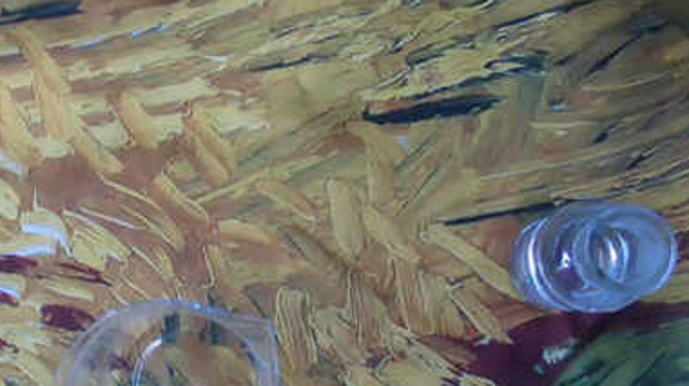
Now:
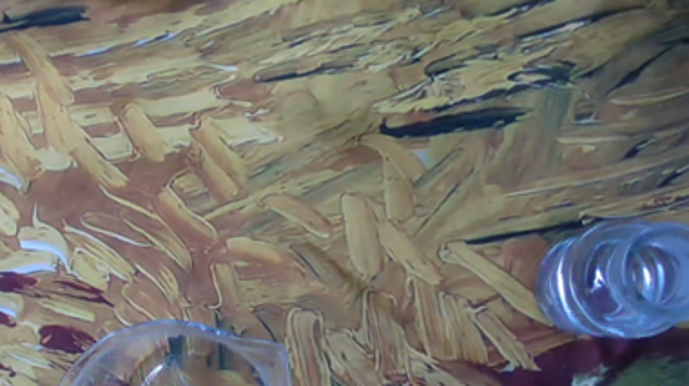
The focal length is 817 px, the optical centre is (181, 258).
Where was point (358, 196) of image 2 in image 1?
[342, 180]
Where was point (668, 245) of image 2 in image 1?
[628, 226]
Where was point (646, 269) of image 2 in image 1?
[612, 247]
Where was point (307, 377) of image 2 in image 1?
[295, 352]
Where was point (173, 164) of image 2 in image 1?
[166, 150]
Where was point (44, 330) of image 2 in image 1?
[45, 309]
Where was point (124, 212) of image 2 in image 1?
[120, 197]
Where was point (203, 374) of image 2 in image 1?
[197, 349]
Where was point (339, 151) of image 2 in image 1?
[325, 137]
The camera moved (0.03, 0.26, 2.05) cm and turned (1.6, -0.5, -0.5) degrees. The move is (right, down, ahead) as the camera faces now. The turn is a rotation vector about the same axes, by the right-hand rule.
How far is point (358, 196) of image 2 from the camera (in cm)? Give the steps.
Match in image 1: (342, 180)
Lens distortion: small
Corrected for the turn = (342, 180) rotated by (-1.6, 0.5, 0.5) degrees = (350, 204)
Shift in x = 350 - 358 = -8 px, too small to triangulate
Estimated depth ≈ 37.8 cm
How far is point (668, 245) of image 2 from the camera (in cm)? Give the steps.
Match in image 1: (628, 226)
Lens distortion: small
Corrected for the turn = (628, 226) rotated by (-1.6, 0.5, 0.5) degrees = (637, 253)
Shift in x = 637 - 668 = -31 px
Pixels from centre = 637 - 181 = 456 px
Depth = (focal length · move right - pixels from centre · move ahead) / shift = (817 · 0.03 - 456 · 2.05) / (-31) = (24.51 - 934.8) / (-31) = -910.29 / (-31) = 29.4 cm
